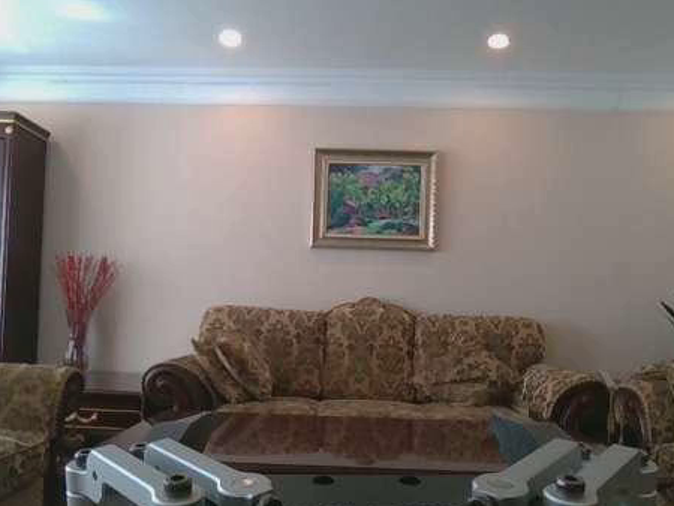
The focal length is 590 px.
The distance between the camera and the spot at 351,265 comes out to 3.81 m.
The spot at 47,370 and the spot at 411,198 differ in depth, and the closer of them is the spot at 47,370.
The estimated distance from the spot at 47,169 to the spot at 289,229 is 1.68 m.
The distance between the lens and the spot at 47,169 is 3.90 m.
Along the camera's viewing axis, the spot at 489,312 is 3.76 m out.
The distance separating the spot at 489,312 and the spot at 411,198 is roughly 0.89 m.
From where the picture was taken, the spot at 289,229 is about 3.84 m away.
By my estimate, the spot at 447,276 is 3.79 m from the camera.
